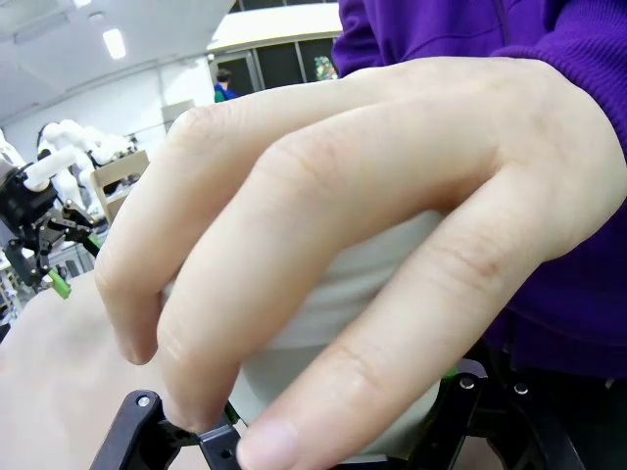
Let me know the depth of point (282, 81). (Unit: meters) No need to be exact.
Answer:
6.2
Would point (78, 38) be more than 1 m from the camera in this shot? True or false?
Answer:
true
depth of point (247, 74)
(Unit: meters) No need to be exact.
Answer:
5.9
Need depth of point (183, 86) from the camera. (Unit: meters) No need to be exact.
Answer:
5.5
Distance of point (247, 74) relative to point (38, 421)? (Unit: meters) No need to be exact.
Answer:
6.5
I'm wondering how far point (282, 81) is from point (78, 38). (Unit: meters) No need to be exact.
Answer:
4.0
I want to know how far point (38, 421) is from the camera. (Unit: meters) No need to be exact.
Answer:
0.3
